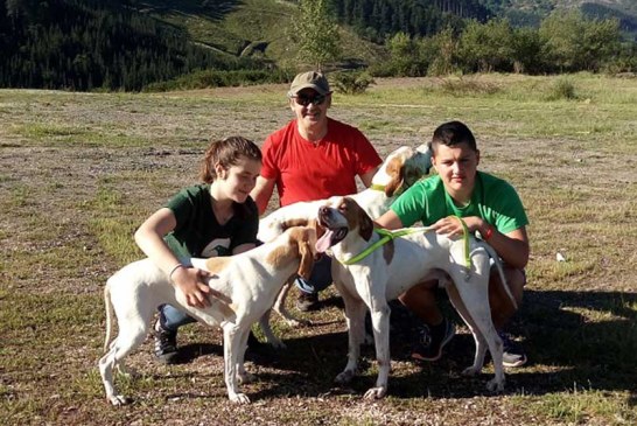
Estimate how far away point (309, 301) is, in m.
6.14
